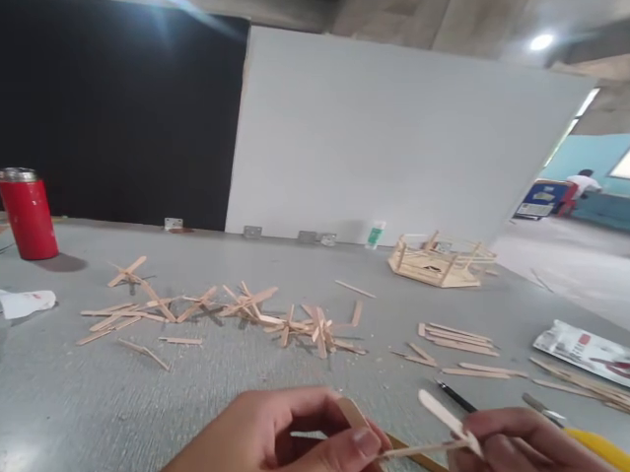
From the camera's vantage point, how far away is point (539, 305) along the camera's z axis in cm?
73.0

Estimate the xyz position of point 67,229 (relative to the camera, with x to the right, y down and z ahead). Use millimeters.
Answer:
(-597, -24, 688)

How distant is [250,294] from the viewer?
1.620 ft

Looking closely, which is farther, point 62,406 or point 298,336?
point 298,336

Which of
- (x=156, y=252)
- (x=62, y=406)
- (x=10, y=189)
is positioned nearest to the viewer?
(x=62, y=406)

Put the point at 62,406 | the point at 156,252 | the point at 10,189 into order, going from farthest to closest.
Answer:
the point at 156,252, the point at 10,189, the point at 62,406

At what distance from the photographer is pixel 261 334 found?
1.466 feet

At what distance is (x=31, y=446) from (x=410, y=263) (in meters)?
0.786

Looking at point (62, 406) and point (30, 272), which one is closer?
point (62, 406)

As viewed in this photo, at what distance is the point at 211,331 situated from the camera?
42.9 cm

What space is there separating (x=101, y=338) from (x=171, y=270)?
0.246 metres

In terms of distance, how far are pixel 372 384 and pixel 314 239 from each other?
22.74 inches

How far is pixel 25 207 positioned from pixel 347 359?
0.613 meters

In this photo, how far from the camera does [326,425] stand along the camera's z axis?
17.6 cm

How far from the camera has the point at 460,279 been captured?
31.18 inches

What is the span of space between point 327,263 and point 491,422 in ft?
2.016

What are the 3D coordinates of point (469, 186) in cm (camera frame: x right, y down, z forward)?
(38.8, -16.6, 92.6)

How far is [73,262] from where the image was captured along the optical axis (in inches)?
21.49

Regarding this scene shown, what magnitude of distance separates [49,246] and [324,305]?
1.785 ft

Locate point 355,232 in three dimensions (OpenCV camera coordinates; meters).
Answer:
(0.109, -0.010, 0.956)

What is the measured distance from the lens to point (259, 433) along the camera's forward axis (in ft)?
0.453

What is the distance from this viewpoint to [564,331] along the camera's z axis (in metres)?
0.637

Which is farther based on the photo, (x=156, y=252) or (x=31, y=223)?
(x=156, y=252)
